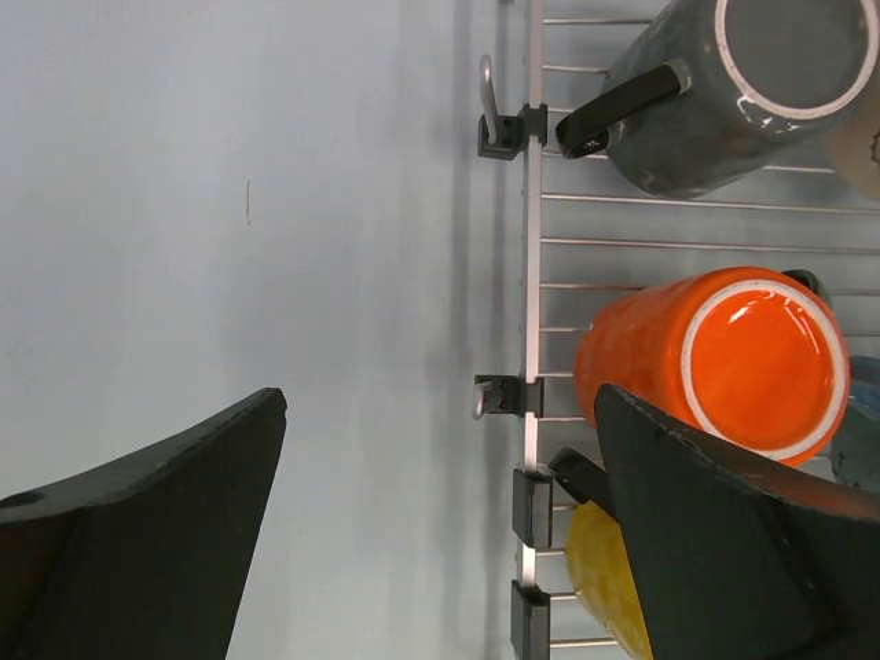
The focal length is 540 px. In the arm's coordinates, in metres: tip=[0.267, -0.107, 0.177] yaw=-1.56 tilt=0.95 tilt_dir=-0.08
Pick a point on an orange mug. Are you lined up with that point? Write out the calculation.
Orange mug: pixel (715, 365)
Spot straight below the gripper: (405, 381)
Gap right in the image ≈ 0.112 m
Gap up in the image ≈ 0.009 m
Image right, in the arm's axes = (cos(yaw), sin(yaw)) = (cos(-1.56), sin(-1.56)) = (0.011, -1.000)
Image up, in the arm's axes = (-sin(yaw), cos(yaw)) = (1.000, 0.011)
Move = gap right · image right + gap up · image up = 0.112 · (0.011, -1.000) + 0.009 · (1.000, 0.011) = (0.010, -0.112) m
Goal = tip + move = (0.267, -0.107) + (0.010, -0.112) = (0.277, -0.219) m
Length of the move = √(0.010² + (-0.112)²) = 0.112 m
Lined up (within 0.02 m)? 0.112 ≥ 0.02, so no
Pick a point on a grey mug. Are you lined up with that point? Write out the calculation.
Grey mug: pixel (743, 90)
Spot straight below the gripper: (405, 381)
Gap right in the image ≈ 0.121 m
Gap up in the image ≈ 0.114 m
Image right, in the arm's axes = (cos(yaw), sin(yaw)) = (cos(-1.56), sin(-1.56)) = (0.011, -1.000)
Image up, in the arm's axes = (-sin(yaw), cos(yaw)) = (1.000, 0.011)
Move = gap right · image right + gap up · image up = 0.121 · (0.011, -1.000) + 0.114 · (1.000, 0.011) = (0.115, -0.120) m
Goal = tip + move = (0.267, -0.107) + (0.115, -0.120) = (0.382, -0.227) m
Length of the move = √(0.115² + (-0.120)²) = 0.166 m
Lined up (within 0.02 m)? 0.166 ≥ 0.02, so no
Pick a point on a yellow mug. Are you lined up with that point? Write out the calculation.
Yellow mug: pixel (612, 578)
Spot straight below the gripper: (405, 381)
Gap right in the image ≈ 0.083 m
Gap up in the image ≈ -0.083 m
Image right, in the arm's axes = (cos(yaw), sin(yaw)) = (cos(-1.56), sin(-1.56)) = (0.011, -1.000)
Image up, in the arm's axes = (-sin(yaw), cos(yaw)) = (1.000, 0.011)
Move = gap right · image right + gap up · image up = 0.083 · (0.011, -1.000) + (-0.083) · (1.000, 0.011) = (-0.082, -0.084) m
Goal = tip + move = (0.267, -0.107) + (-0.082, -0.084) = (0.185, -0.191) m
Length of the move = √((-0.082)² + (-0.084)²) = 0.117 m
Lined up (within 0.02 m)? 0.117 ≥ 0.02, so no
